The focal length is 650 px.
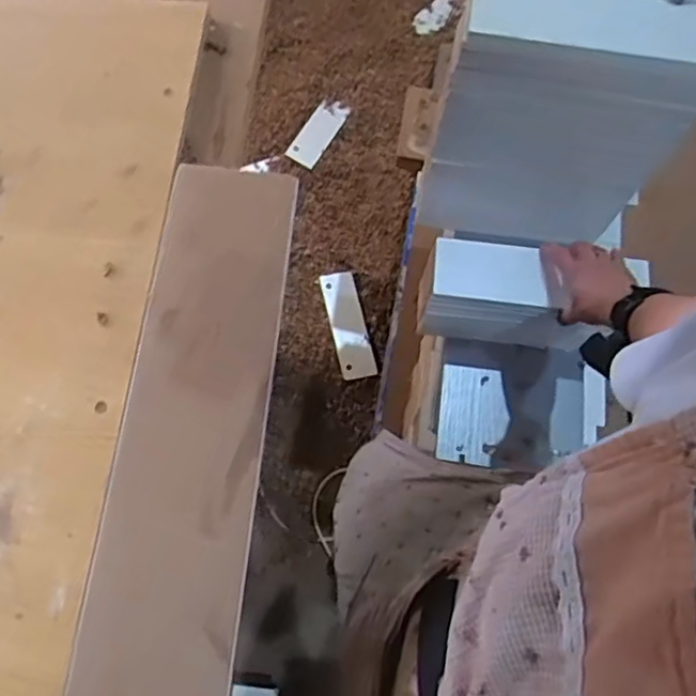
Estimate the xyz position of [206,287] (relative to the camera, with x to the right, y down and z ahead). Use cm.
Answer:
(-10.5, -4.5, 47.3)

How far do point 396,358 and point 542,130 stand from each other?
74.1 cm

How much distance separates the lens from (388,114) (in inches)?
75.36

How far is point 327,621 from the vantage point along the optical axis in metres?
1.41

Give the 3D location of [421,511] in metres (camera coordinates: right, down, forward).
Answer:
(0.073, 0.165, 0.662)

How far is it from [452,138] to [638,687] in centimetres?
72.3

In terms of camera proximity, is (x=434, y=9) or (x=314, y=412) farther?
(x=434, y=9)

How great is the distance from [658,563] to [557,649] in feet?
0.19

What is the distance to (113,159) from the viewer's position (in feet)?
1.68

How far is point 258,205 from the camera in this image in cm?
50.3

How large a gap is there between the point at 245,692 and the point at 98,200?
1.17 m

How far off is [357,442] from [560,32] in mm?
1052

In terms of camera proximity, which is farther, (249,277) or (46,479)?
(249,277)

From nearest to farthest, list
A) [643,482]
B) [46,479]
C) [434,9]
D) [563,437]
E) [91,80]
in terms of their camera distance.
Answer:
1. [643,482]
2. [46,479]
3. [91,80]
4. [563,437]
5. [434,9]

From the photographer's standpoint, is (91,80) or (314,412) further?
(314,412)

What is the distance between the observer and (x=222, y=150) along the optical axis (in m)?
0.54

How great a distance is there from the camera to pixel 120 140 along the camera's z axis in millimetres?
518

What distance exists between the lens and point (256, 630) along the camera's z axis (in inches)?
54.41

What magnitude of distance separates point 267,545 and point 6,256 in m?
1.12

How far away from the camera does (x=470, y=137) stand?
842mm

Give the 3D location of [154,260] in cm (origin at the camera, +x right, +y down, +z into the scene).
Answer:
(-14.5, -6.6, 47.8)

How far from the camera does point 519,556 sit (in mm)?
315

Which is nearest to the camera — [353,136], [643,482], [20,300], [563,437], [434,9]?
[643,482]
